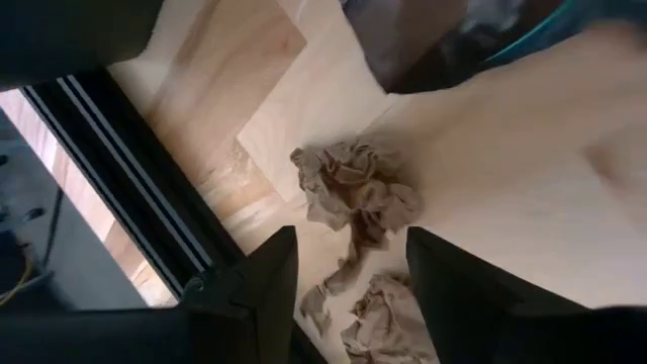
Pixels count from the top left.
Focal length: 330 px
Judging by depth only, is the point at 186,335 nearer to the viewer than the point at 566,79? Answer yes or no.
Yes.
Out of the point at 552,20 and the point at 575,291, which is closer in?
point at 552,20
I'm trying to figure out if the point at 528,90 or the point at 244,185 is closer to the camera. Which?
point at 528,90
